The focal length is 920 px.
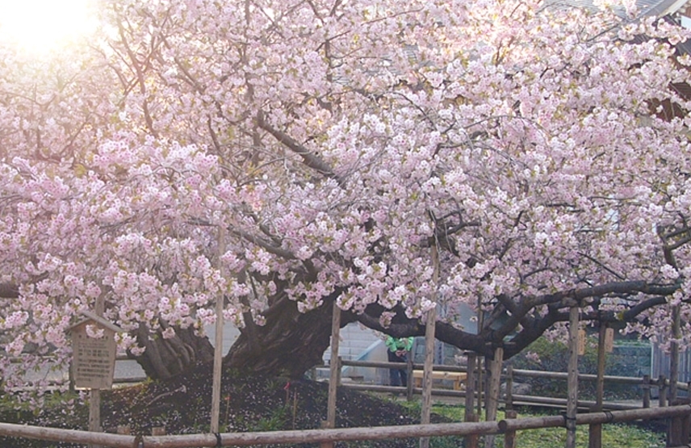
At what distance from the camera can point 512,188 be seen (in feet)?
30.9

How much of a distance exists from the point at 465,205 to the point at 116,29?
485 centimetres

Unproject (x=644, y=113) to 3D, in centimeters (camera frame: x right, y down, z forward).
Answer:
(346, -129, 1120)

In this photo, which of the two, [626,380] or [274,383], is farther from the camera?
[626,380]

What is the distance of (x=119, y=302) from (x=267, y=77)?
2.93 m

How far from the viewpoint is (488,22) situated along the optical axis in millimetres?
11585

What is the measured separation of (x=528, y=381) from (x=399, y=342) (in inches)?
199

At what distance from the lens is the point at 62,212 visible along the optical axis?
8.58m

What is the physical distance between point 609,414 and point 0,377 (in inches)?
324

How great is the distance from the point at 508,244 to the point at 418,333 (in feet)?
5.61

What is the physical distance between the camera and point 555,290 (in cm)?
1024

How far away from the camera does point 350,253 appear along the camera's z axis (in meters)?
8.90

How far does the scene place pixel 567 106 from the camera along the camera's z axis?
1064 cm

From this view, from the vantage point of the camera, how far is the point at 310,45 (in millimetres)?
10324

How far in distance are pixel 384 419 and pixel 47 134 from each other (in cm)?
625

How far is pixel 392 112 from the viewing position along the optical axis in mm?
9445

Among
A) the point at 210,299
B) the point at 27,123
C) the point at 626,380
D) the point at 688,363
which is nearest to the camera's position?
the point at 210,299

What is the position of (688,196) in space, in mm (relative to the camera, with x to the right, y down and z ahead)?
(3224, -256, 9099)

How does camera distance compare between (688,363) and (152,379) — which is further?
(688,363)

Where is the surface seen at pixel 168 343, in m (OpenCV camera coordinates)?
(-2.58, 1.74, 13.29)

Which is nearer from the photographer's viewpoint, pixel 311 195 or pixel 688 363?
pixel 311 195

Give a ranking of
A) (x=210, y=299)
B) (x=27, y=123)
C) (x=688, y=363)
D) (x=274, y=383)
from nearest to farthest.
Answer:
(x=210, y=299), (x=27, y=123), (x=274, y=383), (x=688, y=363)

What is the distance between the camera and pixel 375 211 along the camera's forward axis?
8.91m
